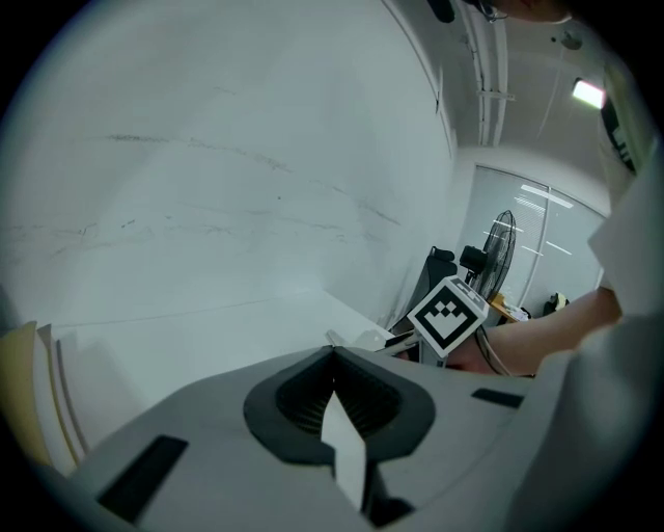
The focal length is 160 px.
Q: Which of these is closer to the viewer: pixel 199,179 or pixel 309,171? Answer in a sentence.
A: Looking at pixel 199,179 and pixel 309,171, the camera sits closer to pixel 199,179.
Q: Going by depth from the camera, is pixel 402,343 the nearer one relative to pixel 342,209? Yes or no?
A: Yes.
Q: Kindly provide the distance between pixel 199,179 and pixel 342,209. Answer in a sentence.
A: The segment joining pixel 199,179 and pixel 342,209 has a length of 37.3 centimeters.
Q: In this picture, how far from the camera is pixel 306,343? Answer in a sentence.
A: Pixel 306,343 is at a depth of 31.1 centimeters.
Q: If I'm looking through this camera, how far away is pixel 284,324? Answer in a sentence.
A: Measured from the camera, pixel 284,324 is 33.7 centimeters away.
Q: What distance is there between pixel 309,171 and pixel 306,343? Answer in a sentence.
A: The distance separating pixel 309,171 and pixel 306,343 is roughly 39.2 centimeters.
